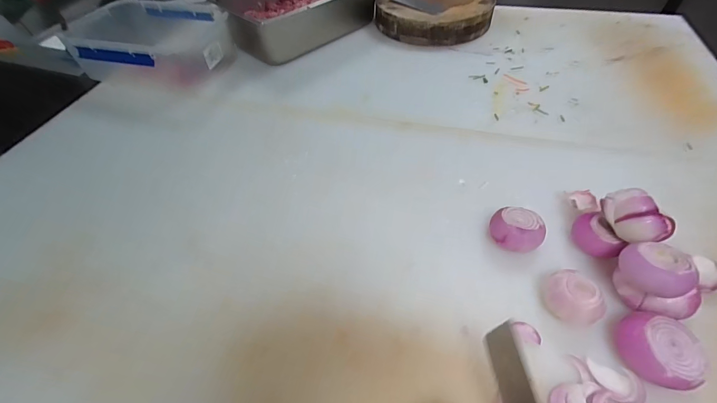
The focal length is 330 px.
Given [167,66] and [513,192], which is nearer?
[513,192]

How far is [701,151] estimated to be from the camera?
2.309 feet

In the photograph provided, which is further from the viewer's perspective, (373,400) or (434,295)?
(434,295)

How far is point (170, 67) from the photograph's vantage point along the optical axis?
0.884 m

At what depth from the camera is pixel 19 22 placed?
4.587 feet

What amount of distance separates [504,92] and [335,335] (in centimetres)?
76.3

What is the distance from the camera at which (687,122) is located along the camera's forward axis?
77.4 cm

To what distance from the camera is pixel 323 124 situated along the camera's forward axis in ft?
2.784

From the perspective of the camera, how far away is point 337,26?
3.564 feet

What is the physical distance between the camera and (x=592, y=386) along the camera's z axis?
44.8cm

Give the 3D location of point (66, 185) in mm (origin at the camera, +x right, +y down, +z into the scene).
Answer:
(-884, -47, 1005)

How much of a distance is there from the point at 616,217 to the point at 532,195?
0.158 m

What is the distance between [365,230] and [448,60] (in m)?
0.667

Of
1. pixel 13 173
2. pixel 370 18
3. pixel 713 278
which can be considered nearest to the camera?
pixel 713 278

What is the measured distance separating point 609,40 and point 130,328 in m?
1.451

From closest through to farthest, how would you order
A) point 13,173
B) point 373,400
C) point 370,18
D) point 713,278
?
point 373,400
point 713,278
point 13,173
point 370,18

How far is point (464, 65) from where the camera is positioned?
39.30 inches

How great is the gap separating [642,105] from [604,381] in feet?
2.306

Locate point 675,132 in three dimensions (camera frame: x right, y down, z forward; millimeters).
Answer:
(717, -156, 753)

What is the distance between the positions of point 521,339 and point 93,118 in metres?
1.202

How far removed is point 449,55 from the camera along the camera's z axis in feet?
3.428

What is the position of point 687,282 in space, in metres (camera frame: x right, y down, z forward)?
(0.440, 0.108, 0.445)
